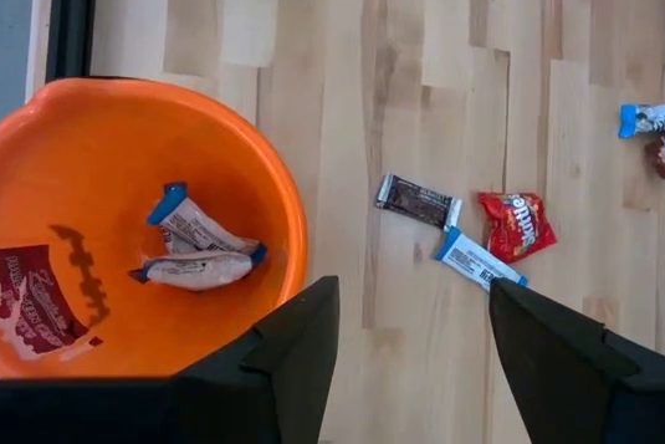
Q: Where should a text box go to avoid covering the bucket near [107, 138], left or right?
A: right
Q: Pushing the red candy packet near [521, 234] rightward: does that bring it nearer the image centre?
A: no
